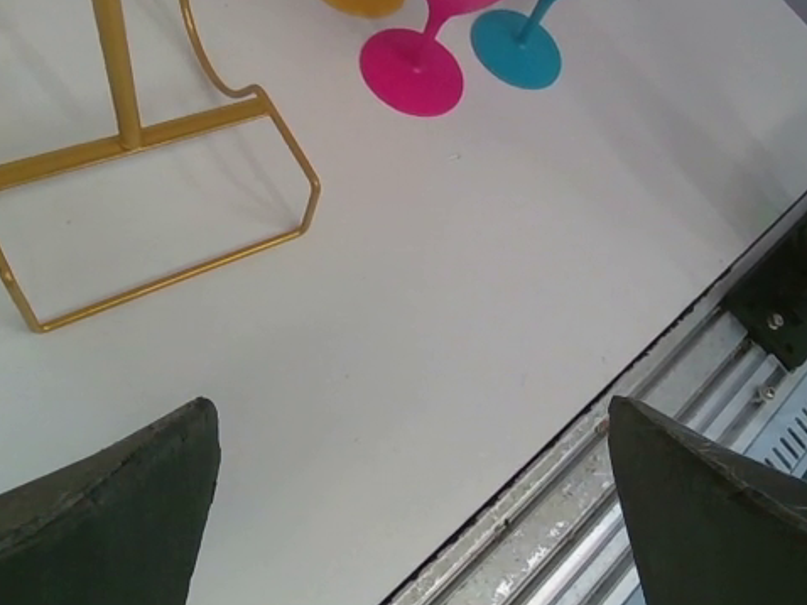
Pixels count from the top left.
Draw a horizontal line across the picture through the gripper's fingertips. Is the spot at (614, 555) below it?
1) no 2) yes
2
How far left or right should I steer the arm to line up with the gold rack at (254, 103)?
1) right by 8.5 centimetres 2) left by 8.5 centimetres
2
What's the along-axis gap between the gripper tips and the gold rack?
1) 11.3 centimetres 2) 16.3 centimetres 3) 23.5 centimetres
3
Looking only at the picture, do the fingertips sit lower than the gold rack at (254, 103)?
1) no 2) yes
2
